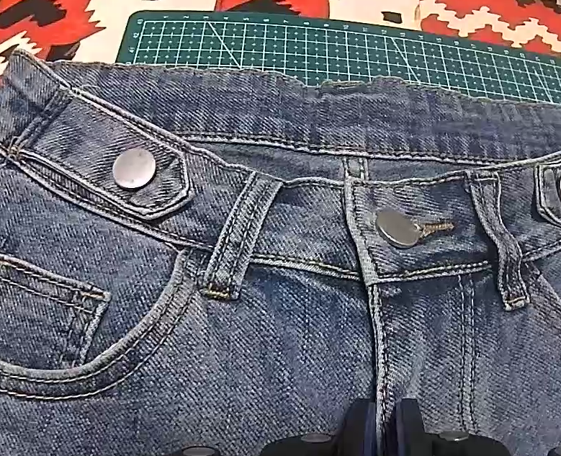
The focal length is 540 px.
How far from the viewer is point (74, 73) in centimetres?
22.6

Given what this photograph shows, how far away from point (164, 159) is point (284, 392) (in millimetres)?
96

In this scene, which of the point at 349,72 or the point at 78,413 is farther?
the point at 349,72

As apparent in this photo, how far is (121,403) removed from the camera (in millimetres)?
158

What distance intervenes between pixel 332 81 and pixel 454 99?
0.188 ft

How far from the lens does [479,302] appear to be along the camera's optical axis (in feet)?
0.598

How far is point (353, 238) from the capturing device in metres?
0.188

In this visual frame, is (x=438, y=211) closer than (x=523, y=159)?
Yes

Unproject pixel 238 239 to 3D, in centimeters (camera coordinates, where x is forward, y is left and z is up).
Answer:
(18.4, 1.5, -0.4)

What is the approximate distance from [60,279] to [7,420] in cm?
5.2

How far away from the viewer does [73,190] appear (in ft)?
0.638

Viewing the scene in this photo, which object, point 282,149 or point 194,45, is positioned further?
point 194,45

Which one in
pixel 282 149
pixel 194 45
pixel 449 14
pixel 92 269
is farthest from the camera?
pixel 449 14

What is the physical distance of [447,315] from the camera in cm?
17.7

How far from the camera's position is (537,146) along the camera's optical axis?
231mm

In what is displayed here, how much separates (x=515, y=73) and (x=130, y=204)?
8.09 inches

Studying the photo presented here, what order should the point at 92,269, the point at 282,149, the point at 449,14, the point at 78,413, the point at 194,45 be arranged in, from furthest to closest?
the point at 449,14 → the point at 194,45 → the point at 282,149 → the point at 92,269 → the point at 78,413

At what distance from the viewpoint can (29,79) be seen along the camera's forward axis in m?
0.211

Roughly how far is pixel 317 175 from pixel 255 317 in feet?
0.212

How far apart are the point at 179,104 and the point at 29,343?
111 millimetres

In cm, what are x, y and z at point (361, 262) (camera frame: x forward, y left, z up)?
(18.2, -2.8, -1.2)

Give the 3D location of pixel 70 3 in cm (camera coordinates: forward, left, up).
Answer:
(26.0, 11.9, 12.2)

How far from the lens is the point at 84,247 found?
18.4 cm
